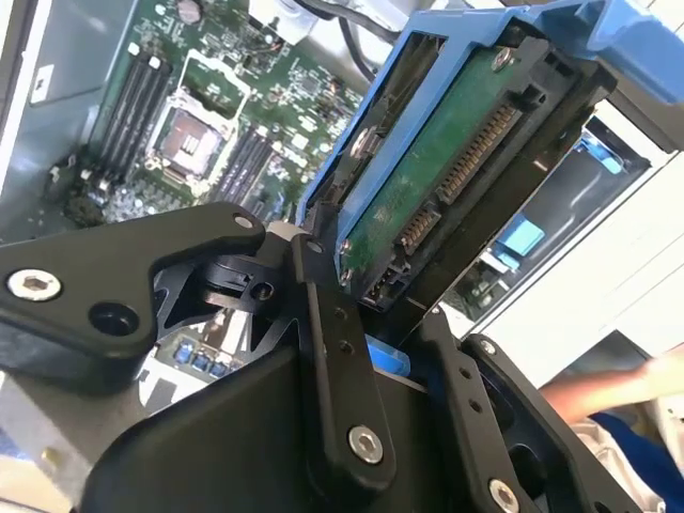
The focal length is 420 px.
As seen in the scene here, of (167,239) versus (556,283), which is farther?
(556,283)

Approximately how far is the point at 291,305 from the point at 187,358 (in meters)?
0.39

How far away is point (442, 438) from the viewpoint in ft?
0.26

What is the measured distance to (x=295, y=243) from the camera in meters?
0.11

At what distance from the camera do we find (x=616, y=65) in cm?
7.6

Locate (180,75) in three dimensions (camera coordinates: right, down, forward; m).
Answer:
(-0.160, -0.182, 0.412)

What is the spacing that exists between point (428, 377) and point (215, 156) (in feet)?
1.36

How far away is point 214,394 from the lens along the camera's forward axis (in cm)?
6.6

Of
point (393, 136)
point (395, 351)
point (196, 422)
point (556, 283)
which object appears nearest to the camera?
point (196, 422)

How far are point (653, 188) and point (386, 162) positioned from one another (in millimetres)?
513

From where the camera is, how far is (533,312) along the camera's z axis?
1.932ft

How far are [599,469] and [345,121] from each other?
39.8cm

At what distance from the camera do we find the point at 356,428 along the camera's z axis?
0.06m

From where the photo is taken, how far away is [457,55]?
0.11 meters

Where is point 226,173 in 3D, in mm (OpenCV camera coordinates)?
(-128, -95, 462)

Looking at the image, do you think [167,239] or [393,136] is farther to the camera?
[393,136]

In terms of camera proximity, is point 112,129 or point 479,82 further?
point 112,129

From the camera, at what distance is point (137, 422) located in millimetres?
60

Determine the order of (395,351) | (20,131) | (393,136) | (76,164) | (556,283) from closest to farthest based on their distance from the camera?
(395,351) < (393,136) < (20,131) < (76,164) < (556,283)

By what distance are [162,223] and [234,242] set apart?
0.052ft

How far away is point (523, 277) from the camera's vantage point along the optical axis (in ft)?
1.19

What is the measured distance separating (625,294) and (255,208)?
1.666 feet

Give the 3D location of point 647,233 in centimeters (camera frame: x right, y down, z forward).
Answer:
(38.1, -3.3, 52.3)
